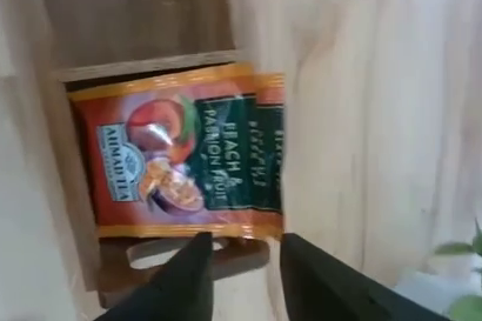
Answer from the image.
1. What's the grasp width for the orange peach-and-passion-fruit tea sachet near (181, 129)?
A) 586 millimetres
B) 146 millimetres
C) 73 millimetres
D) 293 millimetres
C
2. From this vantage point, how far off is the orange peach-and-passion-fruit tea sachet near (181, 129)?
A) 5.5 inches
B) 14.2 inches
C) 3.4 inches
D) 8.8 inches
A
